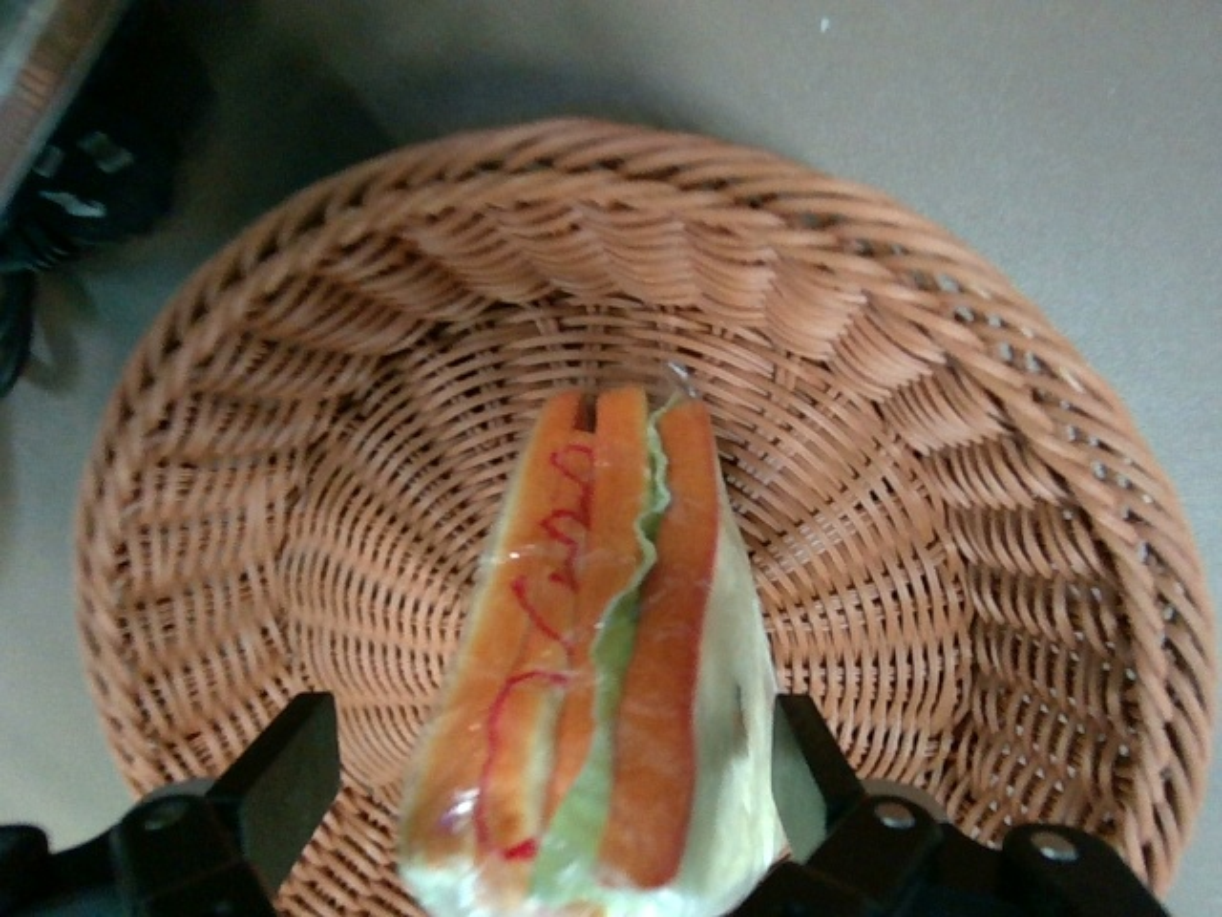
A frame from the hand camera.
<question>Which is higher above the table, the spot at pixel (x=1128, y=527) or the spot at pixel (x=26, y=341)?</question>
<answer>the spot at pixel (x=1128, y=527)</answer>
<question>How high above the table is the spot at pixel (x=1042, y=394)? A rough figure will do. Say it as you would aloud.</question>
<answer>five centimetres</answer>
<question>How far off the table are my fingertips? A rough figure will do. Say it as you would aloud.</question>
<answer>eight centimetres</answer>
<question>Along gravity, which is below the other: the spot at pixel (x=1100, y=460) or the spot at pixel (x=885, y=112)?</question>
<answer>the spot at pixel (x=885, y=112)</answer>
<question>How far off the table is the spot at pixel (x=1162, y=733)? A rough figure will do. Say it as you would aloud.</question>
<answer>six centimetres</answer>
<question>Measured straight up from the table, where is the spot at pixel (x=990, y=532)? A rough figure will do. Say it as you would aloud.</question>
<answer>three centimetres</answer>
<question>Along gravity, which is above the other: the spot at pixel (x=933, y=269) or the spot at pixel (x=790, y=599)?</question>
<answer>the spot at pixel (x=933, y=269)</answer>
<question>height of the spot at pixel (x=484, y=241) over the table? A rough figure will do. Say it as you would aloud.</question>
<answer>four centimetres</answer>
